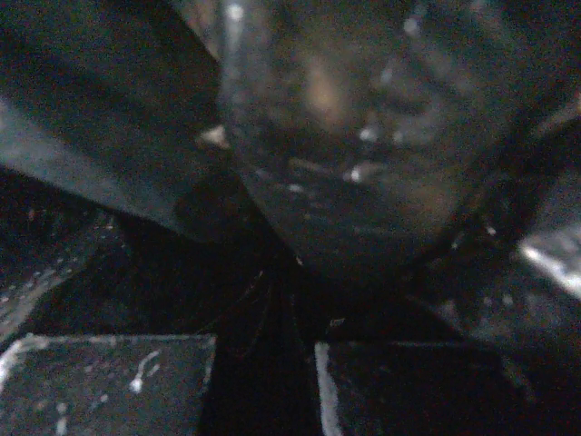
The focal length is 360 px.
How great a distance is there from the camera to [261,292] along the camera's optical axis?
0.11 meters

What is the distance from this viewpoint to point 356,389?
3.1 cm

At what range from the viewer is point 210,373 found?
3.2 centimetres

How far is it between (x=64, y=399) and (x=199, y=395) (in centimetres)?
1.1

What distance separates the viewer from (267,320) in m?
0.09

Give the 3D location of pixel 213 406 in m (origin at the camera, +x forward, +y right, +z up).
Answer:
(0.034, -0.007, -0.018)

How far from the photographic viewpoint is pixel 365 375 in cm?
3.1

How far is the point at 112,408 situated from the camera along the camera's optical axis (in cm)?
3.0

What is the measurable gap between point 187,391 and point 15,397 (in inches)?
0.57

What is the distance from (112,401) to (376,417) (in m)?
0.02

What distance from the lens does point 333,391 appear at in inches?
1.22

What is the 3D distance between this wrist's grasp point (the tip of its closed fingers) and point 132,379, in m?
0.12

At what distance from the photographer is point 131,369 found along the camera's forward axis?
32mm

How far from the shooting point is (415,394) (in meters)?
0.03

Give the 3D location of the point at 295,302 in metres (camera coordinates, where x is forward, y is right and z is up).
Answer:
(0.099, 0.001, -0.022)

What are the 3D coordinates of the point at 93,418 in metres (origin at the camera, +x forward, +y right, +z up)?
(0.029, -0.016, -0.016)

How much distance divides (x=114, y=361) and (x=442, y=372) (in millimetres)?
30

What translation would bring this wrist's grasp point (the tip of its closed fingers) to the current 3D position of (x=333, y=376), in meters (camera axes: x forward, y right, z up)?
(-0.117, 0.008, 0.006)
